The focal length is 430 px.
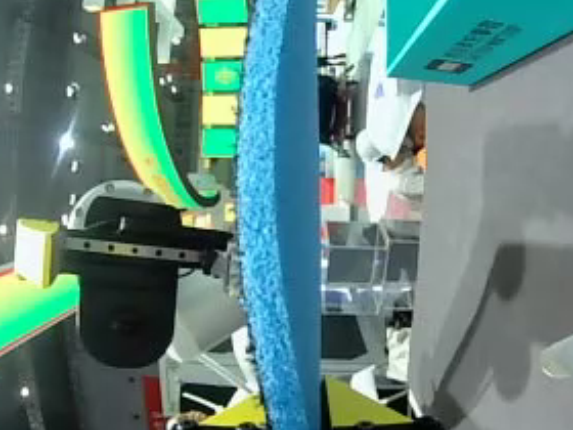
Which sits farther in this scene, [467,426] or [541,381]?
[467,426]

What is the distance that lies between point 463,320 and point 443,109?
1.284 feet

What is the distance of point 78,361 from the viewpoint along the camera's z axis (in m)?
6.568

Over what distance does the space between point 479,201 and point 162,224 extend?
0.476 meters

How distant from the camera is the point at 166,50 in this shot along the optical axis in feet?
24.332

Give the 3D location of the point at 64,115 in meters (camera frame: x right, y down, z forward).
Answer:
(-3.692, -1.653, 6.423)

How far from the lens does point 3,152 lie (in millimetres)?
5256

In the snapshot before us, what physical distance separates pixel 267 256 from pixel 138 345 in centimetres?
22.9

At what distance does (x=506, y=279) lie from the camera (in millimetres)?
484

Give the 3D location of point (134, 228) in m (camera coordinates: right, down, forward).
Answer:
(-0.096, 0.008, 0.261)

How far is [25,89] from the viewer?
5500 millimetres

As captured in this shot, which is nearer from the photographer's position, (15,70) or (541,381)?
(541,381)

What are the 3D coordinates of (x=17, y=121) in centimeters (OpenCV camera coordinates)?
(-398.5, -138.6, 543.8)

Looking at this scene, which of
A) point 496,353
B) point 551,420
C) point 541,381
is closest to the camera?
point 551,420

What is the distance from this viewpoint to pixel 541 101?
0.404m

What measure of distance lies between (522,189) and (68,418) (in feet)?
25.916

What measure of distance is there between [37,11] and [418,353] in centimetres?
703.2

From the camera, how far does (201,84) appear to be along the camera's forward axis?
7385 mm

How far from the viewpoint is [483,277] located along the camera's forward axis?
0.556 metres

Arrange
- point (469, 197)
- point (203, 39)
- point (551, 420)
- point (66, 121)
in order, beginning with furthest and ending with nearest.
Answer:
point (203, 39)
point (66, 121)
point (469, 197)
point (551, 420)

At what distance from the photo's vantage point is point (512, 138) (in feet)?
1.573

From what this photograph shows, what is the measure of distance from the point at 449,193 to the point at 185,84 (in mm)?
7362

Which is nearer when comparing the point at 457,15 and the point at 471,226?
the point at 457,15
